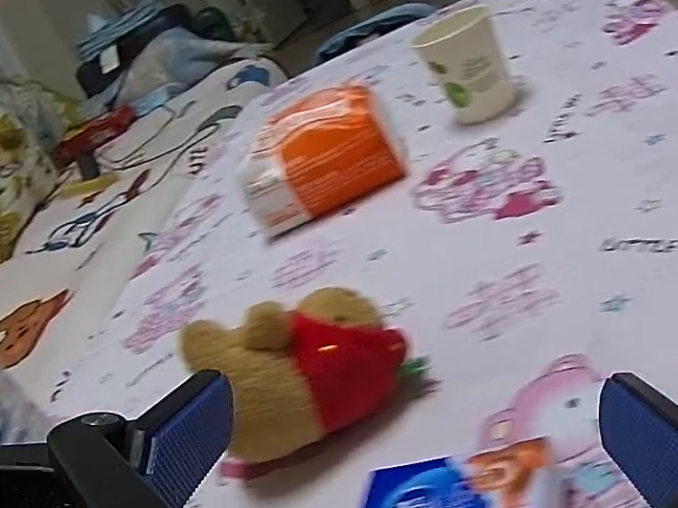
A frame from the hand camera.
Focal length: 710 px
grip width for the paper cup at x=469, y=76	51 mm
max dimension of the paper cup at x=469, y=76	83 mm
